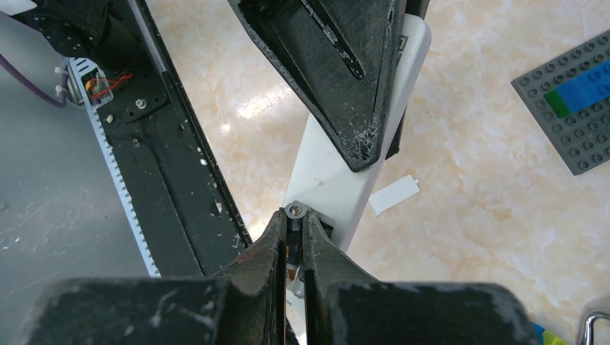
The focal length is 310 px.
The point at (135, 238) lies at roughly 403 millimetres from the camera.
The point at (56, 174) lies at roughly 431 millimetres from the camera.
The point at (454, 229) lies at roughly 357 millimetres from the camera.
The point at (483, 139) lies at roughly 366 millimetres from the camera.
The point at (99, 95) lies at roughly 434 millimetres from the camera.
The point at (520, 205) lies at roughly 351 millimetres from the camera.
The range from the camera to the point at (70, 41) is 331 millimetres.
